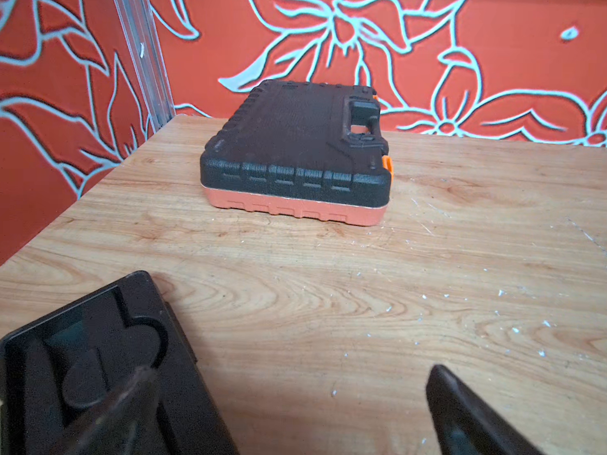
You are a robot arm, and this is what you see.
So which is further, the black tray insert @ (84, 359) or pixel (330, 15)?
pixel (330, 15)
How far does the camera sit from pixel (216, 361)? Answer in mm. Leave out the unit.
183
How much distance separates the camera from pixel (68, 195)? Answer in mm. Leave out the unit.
330
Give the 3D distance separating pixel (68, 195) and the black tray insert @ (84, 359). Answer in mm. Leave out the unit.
270
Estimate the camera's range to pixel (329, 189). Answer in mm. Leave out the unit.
257
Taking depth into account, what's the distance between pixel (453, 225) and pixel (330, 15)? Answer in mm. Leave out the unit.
329
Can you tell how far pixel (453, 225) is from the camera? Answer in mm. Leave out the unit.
295
